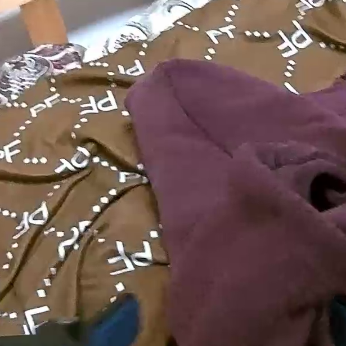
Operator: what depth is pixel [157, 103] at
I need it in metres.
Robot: 0.292
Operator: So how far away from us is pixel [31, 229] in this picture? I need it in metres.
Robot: 0.286
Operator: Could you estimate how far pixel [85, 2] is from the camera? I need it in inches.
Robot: 20.2
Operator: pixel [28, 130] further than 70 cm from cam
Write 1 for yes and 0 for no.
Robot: 0
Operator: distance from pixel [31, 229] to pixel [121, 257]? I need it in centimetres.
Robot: 7.4
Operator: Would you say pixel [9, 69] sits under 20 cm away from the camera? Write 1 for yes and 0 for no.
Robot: 0
